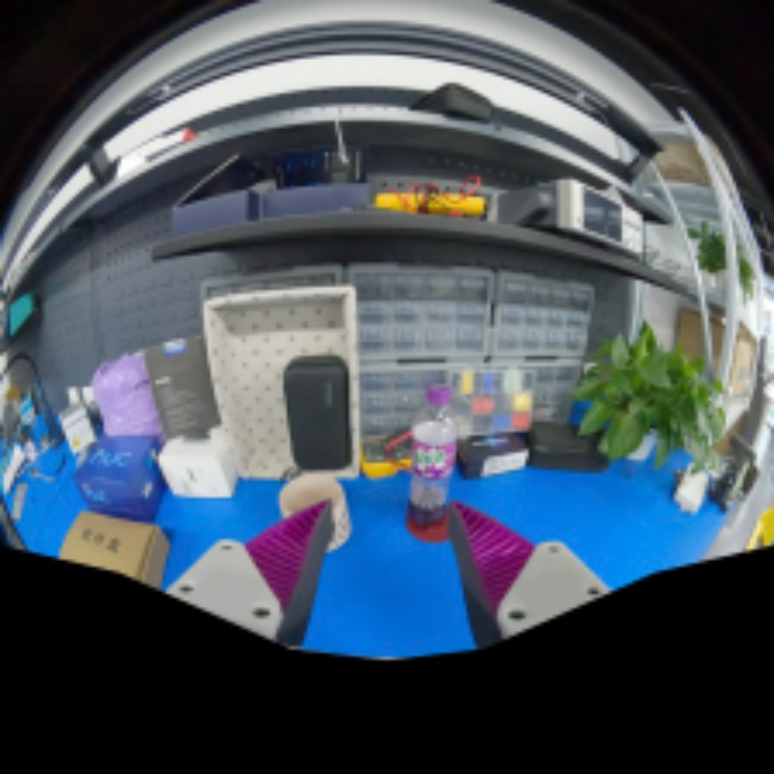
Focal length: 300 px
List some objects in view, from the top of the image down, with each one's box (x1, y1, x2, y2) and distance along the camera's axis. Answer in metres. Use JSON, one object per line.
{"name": "blue box", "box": [259, 183, 370, 218], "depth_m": 0.416}
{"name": "blue box", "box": [173, 190, 259, 235], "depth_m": 0.359}
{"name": "beige pegboard tray", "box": [204, 287, 359, 480], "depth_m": 0.509}
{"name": "dark gray box", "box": [145, 335, 221, 442], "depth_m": 0.477}
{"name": "black case", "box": [283, 356, 352, 470], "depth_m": 0.482}
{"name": "plastic bottle", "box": [408, 387, 456, 529], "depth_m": 0.363}
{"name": "black case", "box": [529, 422, 608, 473], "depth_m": 0.534}
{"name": "white box", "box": [159, 428, 238, 498], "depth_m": 0.449}
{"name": "yellow multimeter", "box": [359, 432, 411, 480], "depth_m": 0.558}
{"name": "beige cup", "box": [280, 473, 352, 553], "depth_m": 0.438}

